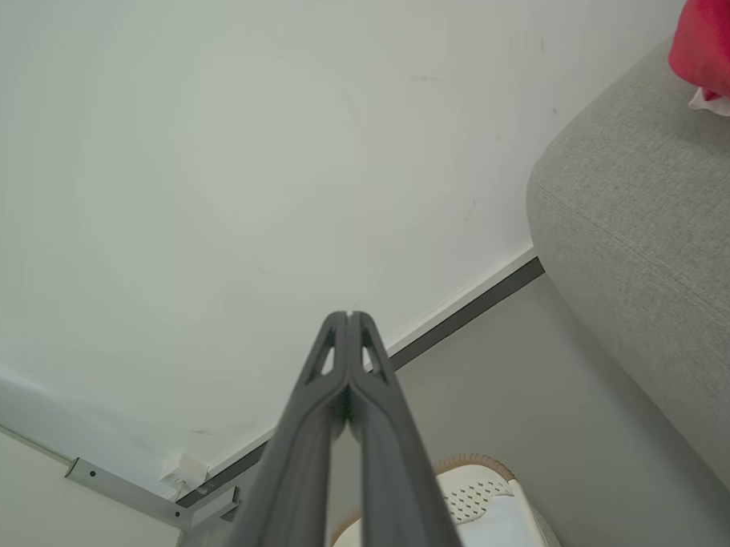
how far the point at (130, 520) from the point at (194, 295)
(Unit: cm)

About 54.6 cm.

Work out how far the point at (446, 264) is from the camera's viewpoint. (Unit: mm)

The depth is 758 mm.

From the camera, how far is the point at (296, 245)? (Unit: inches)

The camera is 28.4 in from the point at (296, 245).

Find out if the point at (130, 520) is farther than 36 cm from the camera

yes

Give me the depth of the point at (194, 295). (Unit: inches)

30.1 in from the camera.

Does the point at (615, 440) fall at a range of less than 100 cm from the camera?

yes

